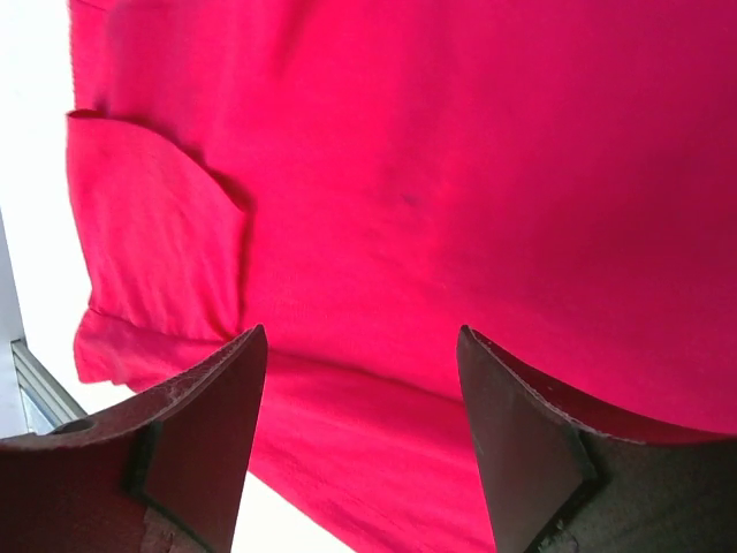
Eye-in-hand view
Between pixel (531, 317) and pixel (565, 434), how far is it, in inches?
3.8
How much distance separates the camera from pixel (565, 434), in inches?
2.8
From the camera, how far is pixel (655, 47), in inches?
4.8
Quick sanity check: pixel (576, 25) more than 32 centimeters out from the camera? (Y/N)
N
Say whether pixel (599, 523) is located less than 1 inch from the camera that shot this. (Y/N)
N
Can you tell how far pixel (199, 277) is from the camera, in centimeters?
27.7
